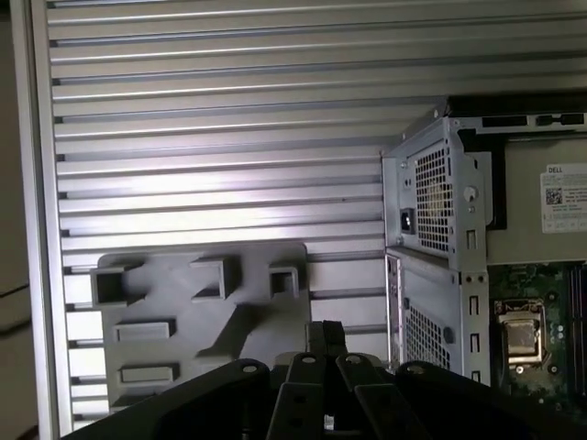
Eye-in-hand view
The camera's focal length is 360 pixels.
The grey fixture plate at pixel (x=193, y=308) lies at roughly 37.4 cm from the camera.
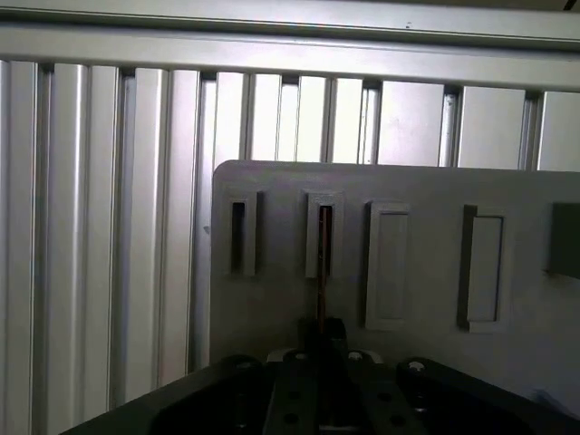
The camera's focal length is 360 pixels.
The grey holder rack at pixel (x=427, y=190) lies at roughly 16.5 cm from the camera.
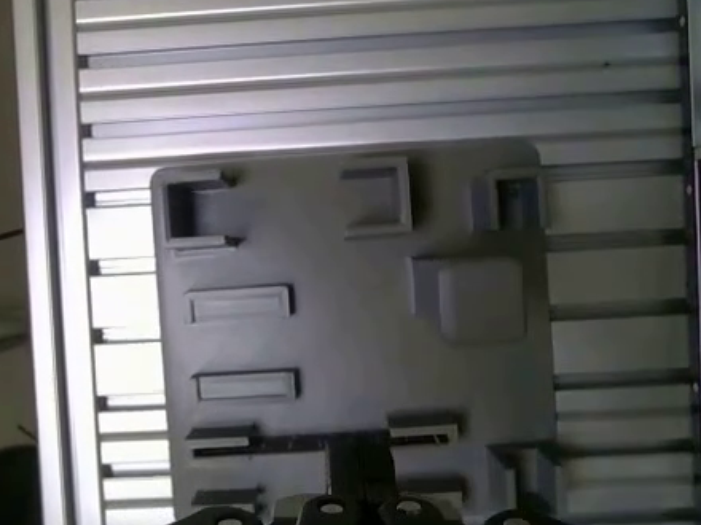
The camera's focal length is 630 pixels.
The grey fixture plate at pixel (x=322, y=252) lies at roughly 35.0 cm from the camera.
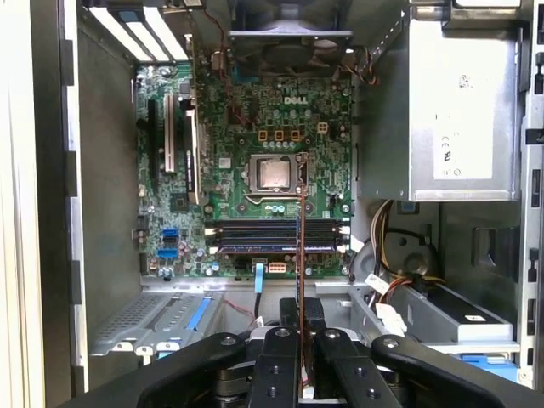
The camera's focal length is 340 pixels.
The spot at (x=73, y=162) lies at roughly 23.3 cm from the camera.
